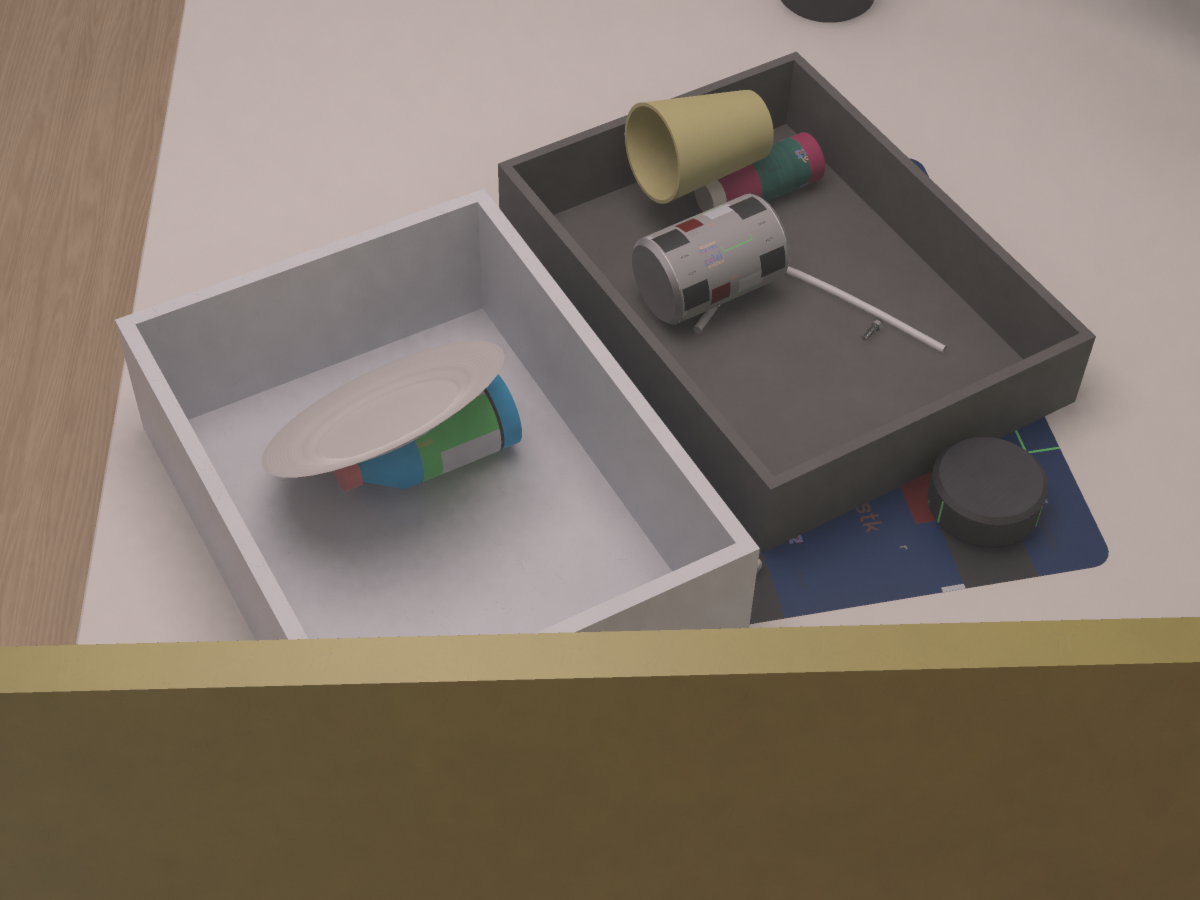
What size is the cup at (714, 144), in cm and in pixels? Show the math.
Real span ≈ 12.2 cm
Edges: (628, 156), (773, 137)
Apparent span = √((773 − 628)² + (156 − 137)²) = 146 px
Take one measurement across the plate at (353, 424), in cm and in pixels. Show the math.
Real span ≈ 19.0 cm
Edges: (264, 469), (502, 350)
Apparent span = √((502 − 264)² + (469 − 350)²) = 266 px
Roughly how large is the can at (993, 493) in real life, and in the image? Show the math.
Real span ≈ 8.3 cm
Edges: (932, 473), (1041, 510)
Apparent span = √((1041 − 932)² + (510 − 473)²) = 115 px
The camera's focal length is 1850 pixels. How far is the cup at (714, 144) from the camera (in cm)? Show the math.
Depth = focal length × real span / apparent span = 1850 × 12.2 / 146 = 154.6 cm
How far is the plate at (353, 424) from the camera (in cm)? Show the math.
Depth = focal length × real span / apparent span = 1850 × 19.0 / 266 = 132.1 cm
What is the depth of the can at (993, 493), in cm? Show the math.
Depth = focal length × real span / apparent span = 1850 × 8.3 / 115 = 133.5 cm
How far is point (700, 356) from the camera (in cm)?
148.9
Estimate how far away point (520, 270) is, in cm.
140.0
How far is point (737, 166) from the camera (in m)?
1.538
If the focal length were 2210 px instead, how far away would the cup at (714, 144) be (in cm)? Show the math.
Depth = focal length × real span / apparent span = 2210 × 12.2 / 146 = 184.7 cm
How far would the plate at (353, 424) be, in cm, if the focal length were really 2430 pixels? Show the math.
Depth = focal length × real span / apparent span = 2430 × 19.0 / 266 = 173.6 cm
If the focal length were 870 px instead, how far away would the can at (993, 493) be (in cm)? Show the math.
Depth = focal length × real span / apparent span = 870 × 8.3 / 115 = 62.8 cm
